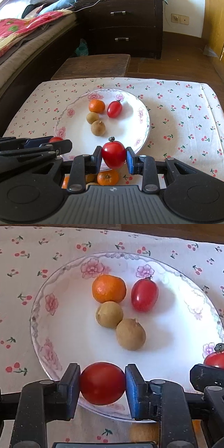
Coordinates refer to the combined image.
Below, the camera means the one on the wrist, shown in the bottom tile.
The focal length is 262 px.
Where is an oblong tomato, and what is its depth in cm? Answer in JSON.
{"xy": [144, 295], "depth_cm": 26.1}
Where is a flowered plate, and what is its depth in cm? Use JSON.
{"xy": [50, 305], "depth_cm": 24.1}
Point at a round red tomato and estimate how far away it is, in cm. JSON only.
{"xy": [103, 383], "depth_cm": 13.5}
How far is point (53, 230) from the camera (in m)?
0.337
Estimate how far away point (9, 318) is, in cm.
25.0
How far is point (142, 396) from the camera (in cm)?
10.7
